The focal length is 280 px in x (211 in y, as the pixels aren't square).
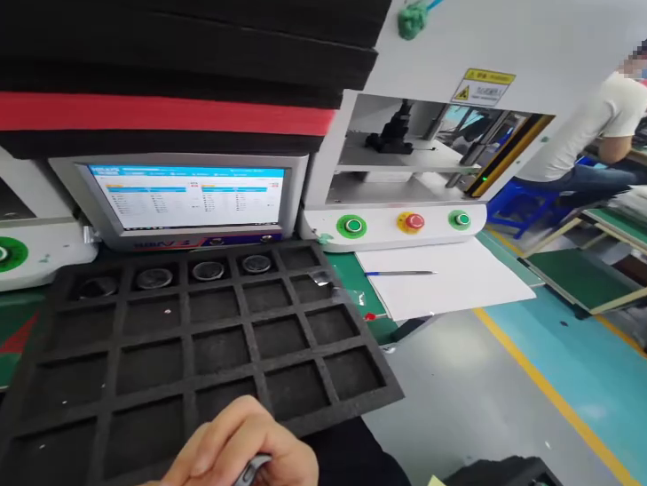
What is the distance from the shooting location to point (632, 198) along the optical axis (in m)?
1.181

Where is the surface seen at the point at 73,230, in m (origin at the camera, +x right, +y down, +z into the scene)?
(-0.340, -0.023, 0.387)

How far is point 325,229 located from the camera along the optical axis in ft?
1.609

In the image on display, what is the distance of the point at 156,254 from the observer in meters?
0.439

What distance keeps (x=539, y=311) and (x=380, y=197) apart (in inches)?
49.14

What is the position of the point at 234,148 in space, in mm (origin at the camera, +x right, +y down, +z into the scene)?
(-103, -145, 320)

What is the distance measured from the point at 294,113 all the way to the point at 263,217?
0.214 m

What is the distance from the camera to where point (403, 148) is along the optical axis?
21.83 inches

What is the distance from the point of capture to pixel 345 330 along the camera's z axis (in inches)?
15.47

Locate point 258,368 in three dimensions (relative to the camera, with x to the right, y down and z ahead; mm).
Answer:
(-71, 180, 319)

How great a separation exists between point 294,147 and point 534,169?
59.01 inches

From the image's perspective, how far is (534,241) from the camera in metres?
1.811

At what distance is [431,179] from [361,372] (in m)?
0.538

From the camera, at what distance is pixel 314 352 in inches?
13.33

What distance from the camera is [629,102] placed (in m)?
1.019

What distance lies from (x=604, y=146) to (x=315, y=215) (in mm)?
1564

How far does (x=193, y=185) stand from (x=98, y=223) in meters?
0.149

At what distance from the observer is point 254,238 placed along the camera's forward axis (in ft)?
1.580
